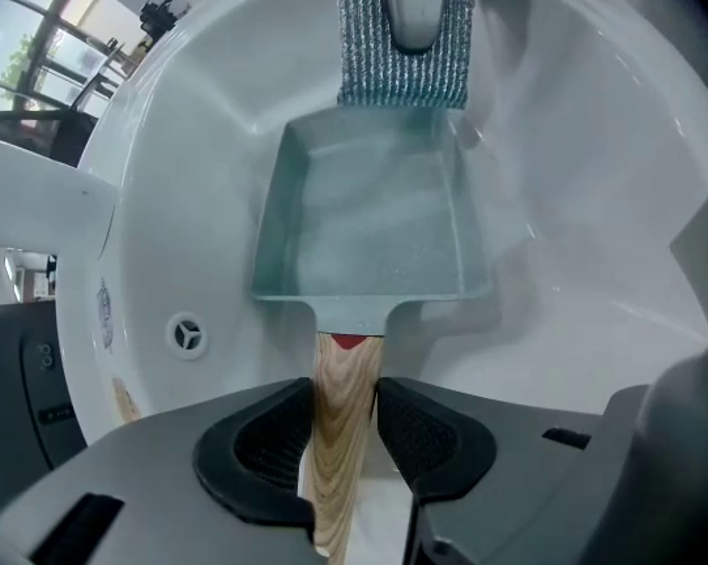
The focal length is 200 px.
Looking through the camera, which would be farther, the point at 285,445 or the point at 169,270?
the point at 169,270

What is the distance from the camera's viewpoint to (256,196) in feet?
0.572

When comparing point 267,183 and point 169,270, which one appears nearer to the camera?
point 169,270

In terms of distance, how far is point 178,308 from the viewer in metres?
0.087

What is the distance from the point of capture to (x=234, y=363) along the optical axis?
0.107 meters

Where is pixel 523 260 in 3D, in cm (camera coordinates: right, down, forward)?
(13.0, -1.7, 12.8)

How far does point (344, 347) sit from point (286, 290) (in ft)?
0.299

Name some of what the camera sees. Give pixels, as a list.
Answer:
- scrubber (401, 43)
- white sink (596, 210)
- white fitting (11, 191)
- square pale-green pan (375, 232)

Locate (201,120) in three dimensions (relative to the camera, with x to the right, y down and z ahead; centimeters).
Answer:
(-14.4, -15.9, 12.7)

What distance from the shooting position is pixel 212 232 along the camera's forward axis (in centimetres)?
12.3

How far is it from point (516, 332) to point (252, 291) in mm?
196

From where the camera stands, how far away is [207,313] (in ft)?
0.337

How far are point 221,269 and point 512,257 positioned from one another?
0.216 meters

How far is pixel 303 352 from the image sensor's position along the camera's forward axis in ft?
0.504

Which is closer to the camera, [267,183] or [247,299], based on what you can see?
[247,299]

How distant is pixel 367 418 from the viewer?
8.9 cm

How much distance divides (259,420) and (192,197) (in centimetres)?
15.2

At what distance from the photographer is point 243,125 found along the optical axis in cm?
18.2
